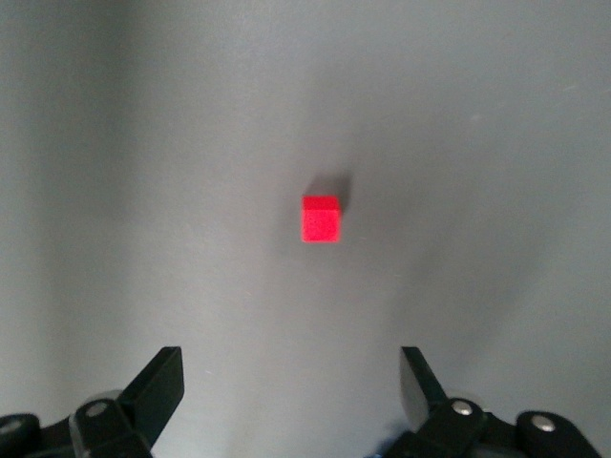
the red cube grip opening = 0.035 m
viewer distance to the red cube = 0.341 m
